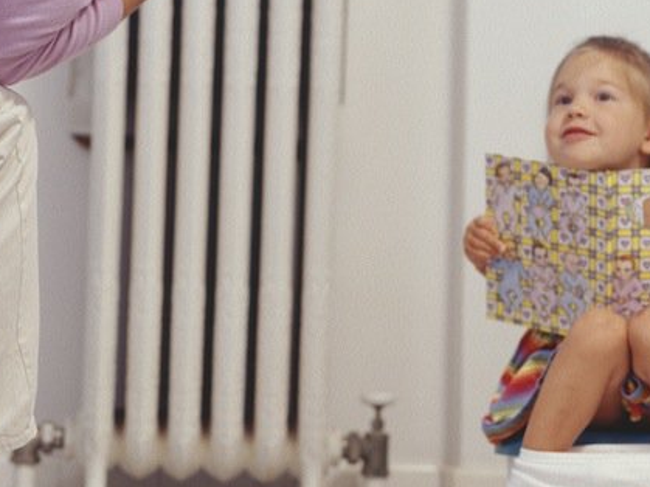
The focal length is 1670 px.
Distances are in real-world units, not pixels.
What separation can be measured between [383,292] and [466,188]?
0.19 metres

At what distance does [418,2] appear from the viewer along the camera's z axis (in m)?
2.40

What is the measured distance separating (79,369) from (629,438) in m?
0.90

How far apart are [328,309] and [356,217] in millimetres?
220

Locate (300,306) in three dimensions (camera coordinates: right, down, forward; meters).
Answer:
(-0.03, 0.09, 2.28)

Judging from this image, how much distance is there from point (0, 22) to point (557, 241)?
2.27 feet

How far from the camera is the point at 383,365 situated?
2.39m

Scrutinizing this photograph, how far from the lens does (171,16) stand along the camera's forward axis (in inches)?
86.6

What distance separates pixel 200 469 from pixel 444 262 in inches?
17.7

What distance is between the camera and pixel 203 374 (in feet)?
7.46

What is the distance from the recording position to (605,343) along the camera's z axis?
1.70 meters

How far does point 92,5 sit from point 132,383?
851mm

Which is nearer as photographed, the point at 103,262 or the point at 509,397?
the point at 509,397

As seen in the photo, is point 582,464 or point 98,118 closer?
point 582,464

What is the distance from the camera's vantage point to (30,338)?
1.36 m

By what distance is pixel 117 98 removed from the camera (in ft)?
7.14

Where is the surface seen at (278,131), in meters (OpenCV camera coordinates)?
(-0.06, -0.15, 2.18)

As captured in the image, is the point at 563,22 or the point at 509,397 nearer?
the point at 509,397

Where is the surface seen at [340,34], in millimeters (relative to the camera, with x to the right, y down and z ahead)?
(20, -276, 2206)

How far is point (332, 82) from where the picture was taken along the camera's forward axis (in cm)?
220

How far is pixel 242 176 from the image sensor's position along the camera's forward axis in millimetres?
2175
